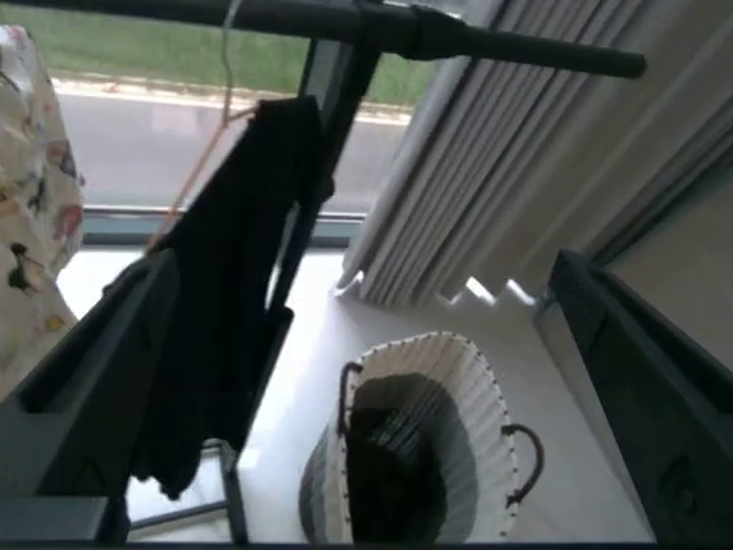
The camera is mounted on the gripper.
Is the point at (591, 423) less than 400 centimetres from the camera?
yes
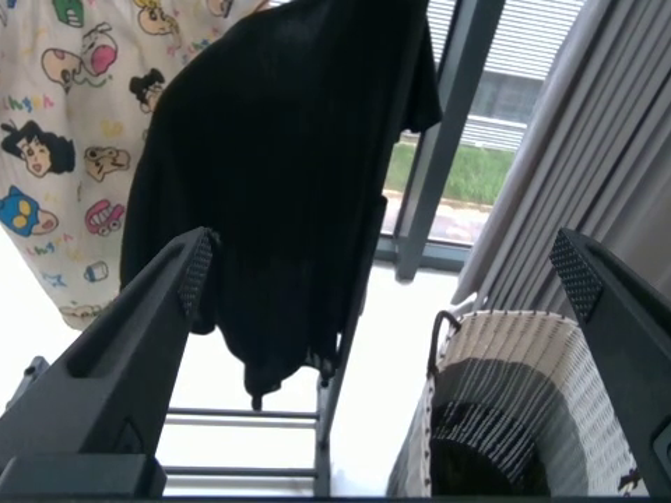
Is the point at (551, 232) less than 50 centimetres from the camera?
no
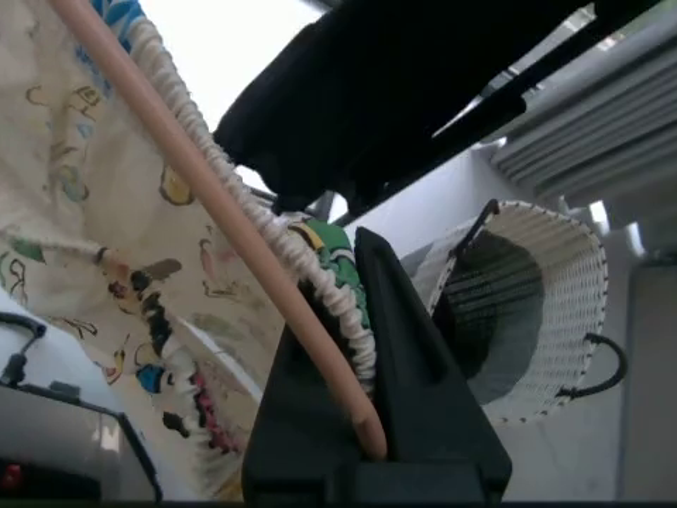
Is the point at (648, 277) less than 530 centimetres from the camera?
yes
